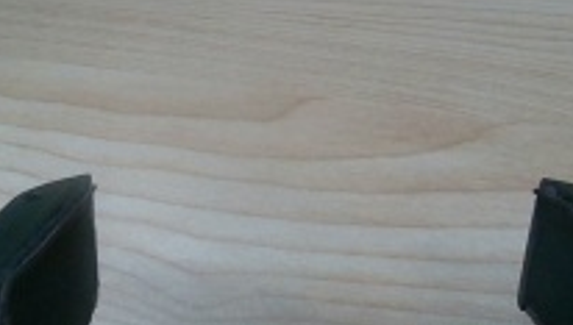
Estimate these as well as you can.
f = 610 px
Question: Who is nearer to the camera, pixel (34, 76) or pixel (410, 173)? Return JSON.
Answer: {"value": "pixel (410, 173)"}

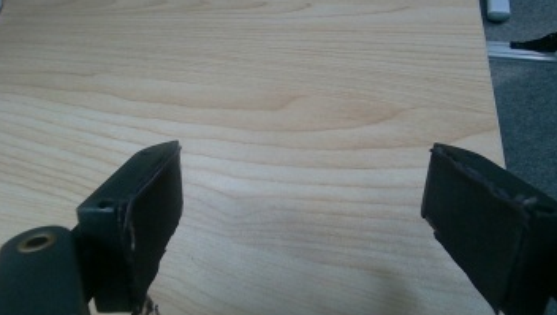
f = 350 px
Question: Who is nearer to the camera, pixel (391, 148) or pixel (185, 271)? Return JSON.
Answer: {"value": "pixel (185, 271)"}

